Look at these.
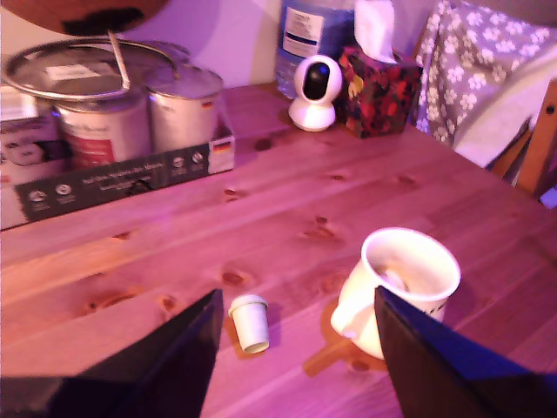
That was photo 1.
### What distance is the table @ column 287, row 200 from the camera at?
51.0 cm

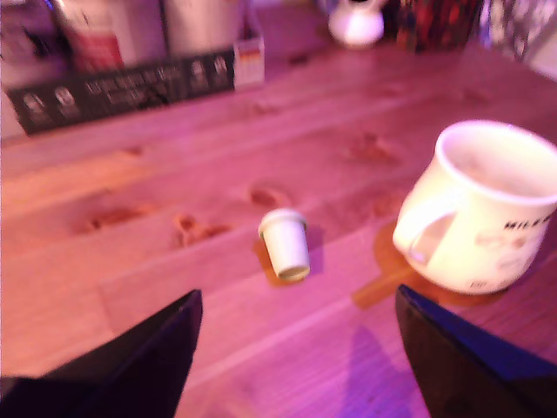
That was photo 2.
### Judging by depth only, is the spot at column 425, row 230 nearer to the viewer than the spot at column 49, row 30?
yes

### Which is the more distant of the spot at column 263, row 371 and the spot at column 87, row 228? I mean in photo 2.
the spot at column 87, row 228

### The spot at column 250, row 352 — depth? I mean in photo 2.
23.7 cm

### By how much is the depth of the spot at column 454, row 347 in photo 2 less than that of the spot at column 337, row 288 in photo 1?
31.8 cm

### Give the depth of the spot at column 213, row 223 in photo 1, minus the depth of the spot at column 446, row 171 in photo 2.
23.0 cm

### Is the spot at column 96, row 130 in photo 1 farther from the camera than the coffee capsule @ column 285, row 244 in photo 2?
yes

